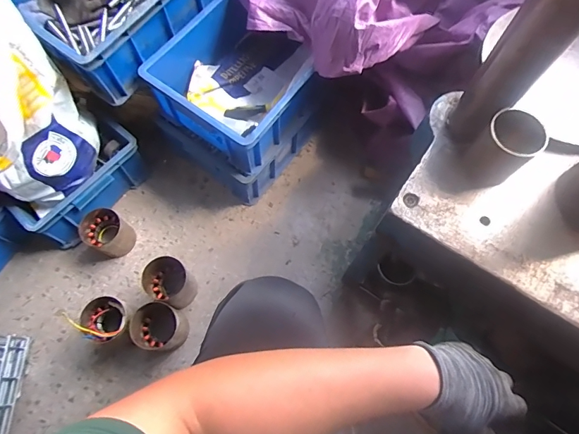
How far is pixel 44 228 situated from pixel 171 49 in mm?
486

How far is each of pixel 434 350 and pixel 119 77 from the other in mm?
757

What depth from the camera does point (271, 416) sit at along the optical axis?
0.361 meters

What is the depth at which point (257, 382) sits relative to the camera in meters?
0.377

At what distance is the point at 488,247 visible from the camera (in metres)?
0.528

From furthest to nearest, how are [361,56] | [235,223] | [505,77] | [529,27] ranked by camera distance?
1. [235,223]
2. [361,56]
3. [505,77]
4. [529,27]

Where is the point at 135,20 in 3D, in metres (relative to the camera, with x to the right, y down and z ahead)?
(-0.292, -0.372, 0.751)

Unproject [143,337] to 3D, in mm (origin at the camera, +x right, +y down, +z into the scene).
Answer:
(-310, 256, 844)

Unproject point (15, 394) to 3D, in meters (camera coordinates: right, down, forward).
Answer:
(-0.508, 0.329, 0.737)

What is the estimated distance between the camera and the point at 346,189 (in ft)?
3.439

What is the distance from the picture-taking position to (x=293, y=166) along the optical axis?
1061mm

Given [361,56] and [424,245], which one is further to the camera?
[424,245]

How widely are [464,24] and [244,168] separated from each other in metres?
0.517

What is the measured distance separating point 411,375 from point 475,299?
0.518 m

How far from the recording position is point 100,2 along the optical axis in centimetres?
81.8

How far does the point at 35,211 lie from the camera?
2.757 feet

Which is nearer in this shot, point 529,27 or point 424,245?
point 529,27

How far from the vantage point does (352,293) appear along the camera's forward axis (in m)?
0.909

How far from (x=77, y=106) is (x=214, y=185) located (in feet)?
1.130

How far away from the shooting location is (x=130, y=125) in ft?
3.187

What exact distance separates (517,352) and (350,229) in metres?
0.442

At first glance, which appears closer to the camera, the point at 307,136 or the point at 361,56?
the point at 361,56

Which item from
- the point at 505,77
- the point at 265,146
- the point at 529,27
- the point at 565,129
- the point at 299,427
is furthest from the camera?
the point at 265,146
